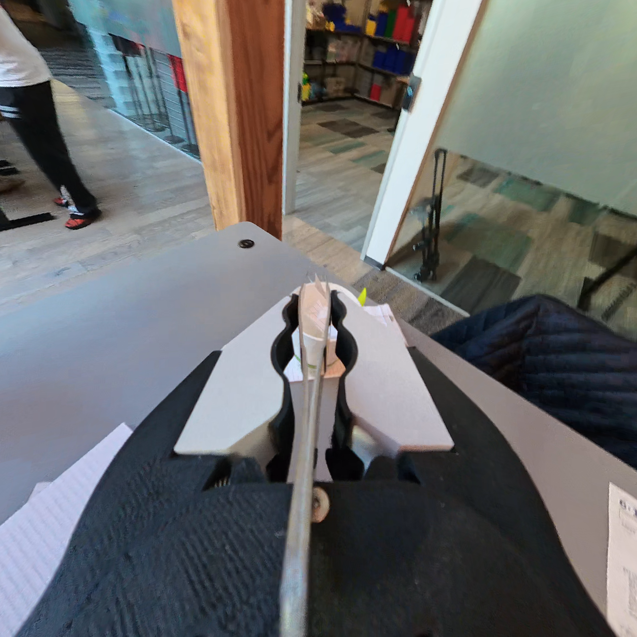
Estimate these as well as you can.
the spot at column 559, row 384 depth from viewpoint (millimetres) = 611
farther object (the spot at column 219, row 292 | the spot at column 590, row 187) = spot at column 590, row 187
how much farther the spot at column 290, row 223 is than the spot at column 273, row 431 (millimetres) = 2486
